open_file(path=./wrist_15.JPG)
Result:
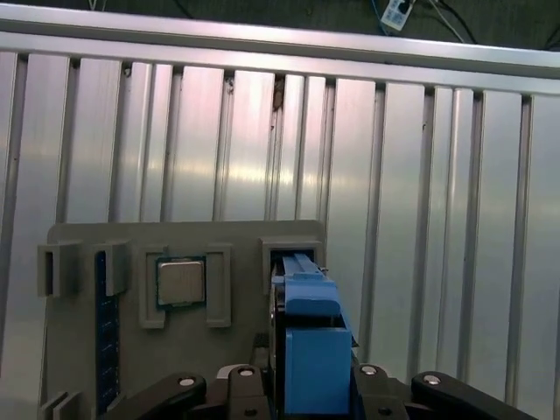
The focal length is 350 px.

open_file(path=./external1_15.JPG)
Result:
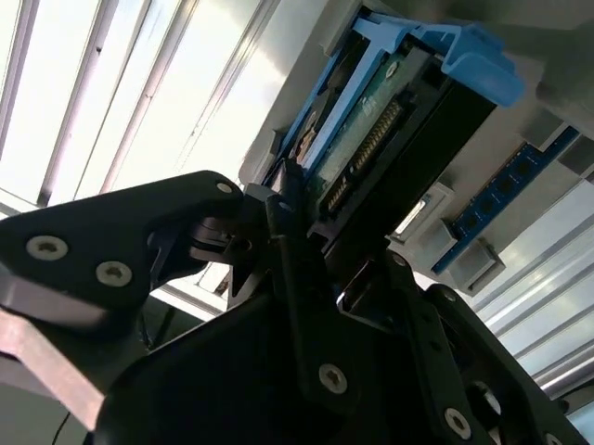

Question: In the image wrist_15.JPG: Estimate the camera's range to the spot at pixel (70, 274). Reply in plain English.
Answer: It's roughly 245 mm from the lens.

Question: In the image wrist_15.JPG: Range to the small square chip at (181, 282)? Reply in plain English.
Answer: 249 mm or so.

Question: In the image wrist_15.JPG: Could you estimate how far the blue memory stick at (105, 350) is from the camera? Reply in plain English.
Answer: Depth: 240 mm.

